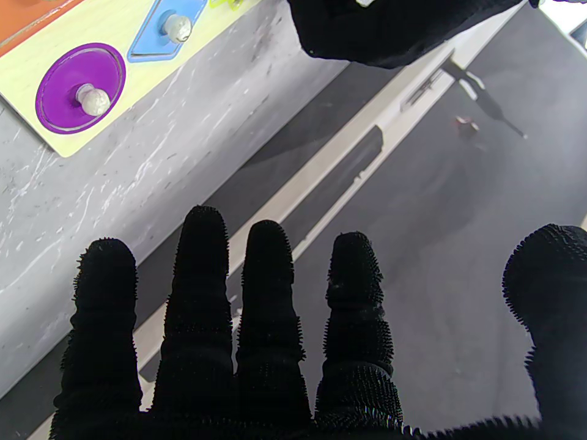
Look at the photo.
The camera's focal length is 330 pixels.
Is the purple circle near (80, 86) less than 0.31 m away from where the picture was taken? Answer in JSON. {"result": true}
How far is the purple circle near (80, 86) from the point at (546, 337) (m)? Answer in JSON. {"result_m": 0.187}
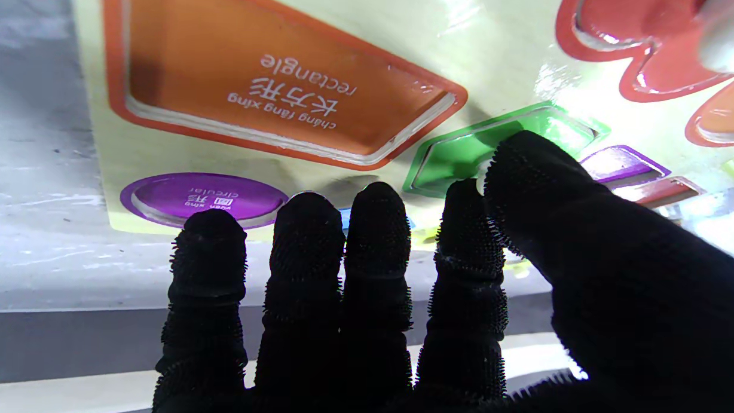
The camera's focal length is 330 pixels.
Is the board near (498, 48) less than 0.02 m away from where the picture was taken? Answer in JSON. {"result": false}
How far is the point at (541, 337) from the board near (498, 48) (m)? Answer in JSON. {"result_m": 1.074}
